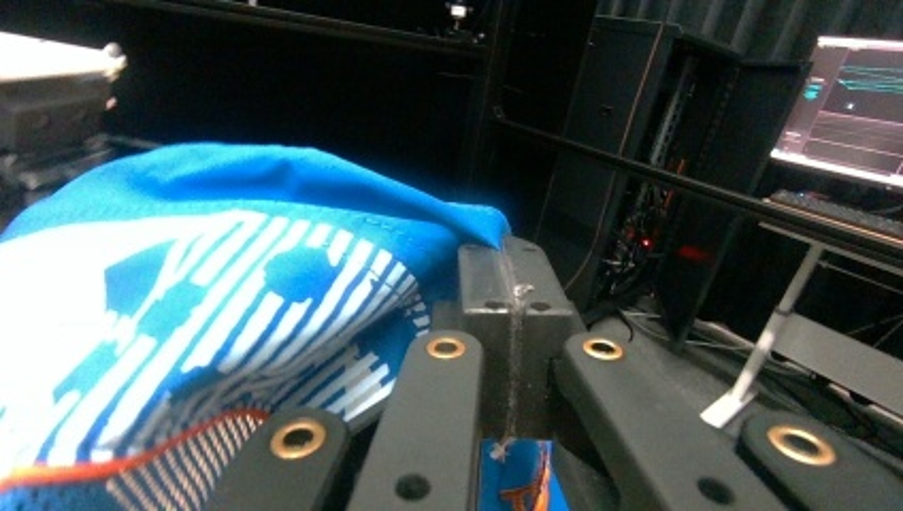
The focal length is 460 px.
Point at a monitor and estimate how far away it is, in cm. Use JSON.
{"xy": [842, 135], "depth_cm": 129.2}
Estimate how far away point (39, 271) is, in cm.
8.0
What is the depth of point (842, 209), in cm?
125.0
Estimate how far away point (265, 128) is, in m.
1.187
